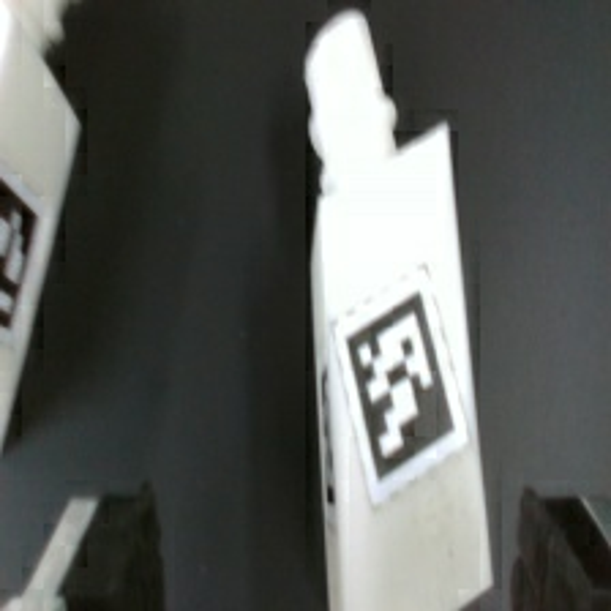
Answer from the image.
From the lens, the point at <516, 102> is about 15.0 cm away.
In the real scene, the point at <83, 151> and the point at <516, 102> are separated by 14.5 cm, point to point.
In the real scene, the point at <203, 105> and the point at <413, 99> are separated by 7.1 cm, point to point.
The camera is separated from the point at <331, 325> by 10.1 cm.
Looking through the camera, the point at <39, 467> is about 12.6 cm away.
